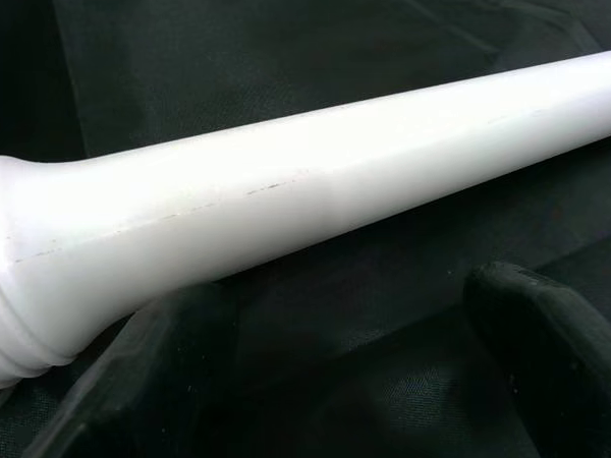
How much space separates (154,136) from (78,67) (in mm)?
40

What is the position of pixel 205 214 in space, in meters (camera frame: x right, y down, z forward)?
(-0.021, -0.003, 0.089)

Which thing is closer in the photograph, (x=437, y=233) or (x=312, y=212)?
(x=312, y=212)

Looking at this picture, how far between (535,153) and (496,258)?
35 millimetres

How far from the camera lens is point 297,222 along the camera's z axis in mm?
101

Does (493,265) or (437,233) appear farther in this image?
(437,233)

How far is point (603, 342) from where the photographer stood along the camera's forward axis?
0.061 meters

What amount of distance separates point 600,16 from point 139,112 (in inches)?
8.30

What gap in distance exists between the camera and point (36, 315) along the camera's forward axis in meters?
0.078

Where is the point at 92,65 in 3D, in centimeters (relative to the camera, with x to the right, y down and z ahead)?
(-7.6, -5.8, 14.8)

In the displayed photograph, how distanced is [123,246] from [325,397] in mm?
65

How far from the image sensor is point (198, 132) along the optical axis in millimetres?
141

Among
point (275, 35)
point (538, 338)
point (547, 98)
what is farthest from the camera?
point (275, 35)

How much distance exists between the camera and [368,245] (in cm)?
12.8

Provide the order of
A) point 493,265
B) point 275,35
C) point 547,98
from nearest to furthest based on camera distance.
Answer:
point 493,265 < point 547,98 < point 275,35

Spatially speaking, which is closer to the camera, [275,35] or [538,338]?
[538,338]

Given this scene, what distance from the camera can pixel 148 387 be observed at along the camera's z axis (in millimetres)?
63

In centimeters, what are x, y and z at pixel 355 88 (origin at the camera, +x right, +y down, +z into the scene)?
(1.9, -5.3, 15.7)

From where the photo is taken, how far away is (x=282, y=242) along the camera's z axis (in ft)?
0.332

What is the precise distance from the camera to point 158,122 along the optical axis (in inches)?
5.57

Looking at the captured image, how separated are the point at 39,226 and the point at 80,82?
8.9 centimetres

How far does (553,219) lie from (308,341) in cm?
9.8

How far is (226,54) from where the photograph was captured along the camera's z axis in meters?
0.155
